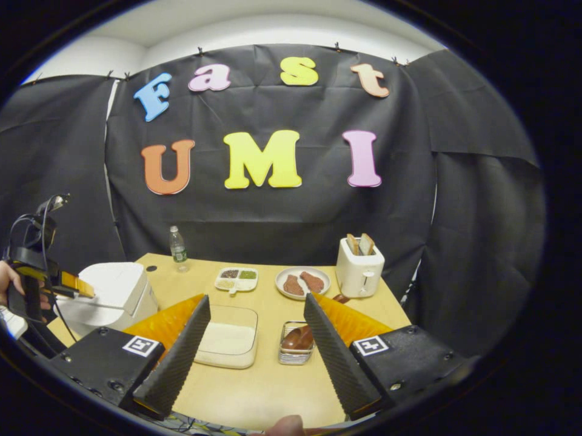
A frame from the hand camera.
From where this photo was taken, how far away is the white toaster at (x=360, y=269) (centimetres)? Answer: 55.6 centimetres
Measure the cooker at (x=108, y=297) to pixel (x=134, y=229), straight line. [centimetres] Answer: 79.3 centimetres
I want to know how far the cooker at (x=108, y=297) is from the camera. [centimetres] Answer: 24.9 centimetres
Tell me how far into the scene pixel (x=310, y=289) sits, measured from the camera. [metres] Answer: 0.641 metres
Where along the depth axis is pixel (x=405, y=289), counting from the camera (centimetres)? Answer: 100.1 centimetres
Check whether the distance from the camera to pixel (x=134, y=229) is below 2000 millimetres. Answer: yes
